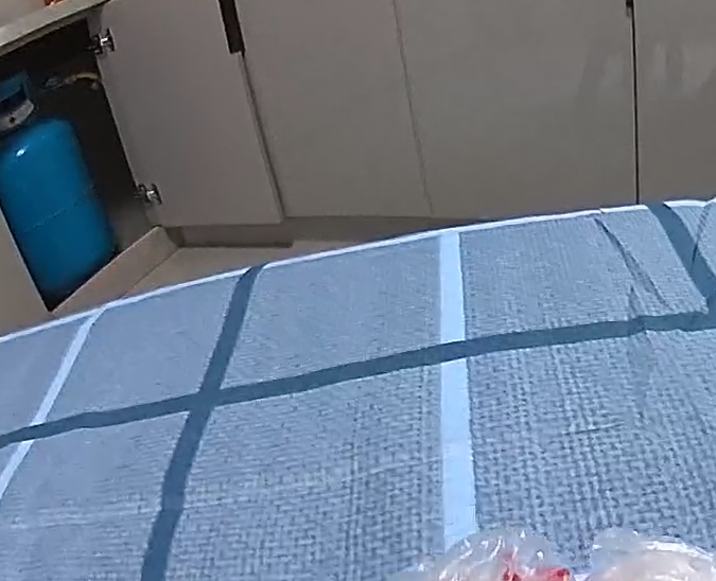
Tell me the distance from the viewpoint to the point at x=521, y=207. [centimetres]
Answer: 122.8 centimetres
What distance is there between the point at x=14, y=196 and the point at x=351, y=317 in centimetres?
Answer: 154.0 centimetres
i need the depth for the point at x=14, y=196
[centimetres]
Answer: 150.5 centimetres
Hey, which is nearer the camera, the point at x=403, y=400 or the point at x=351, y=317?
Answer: the point at x=403, y=400
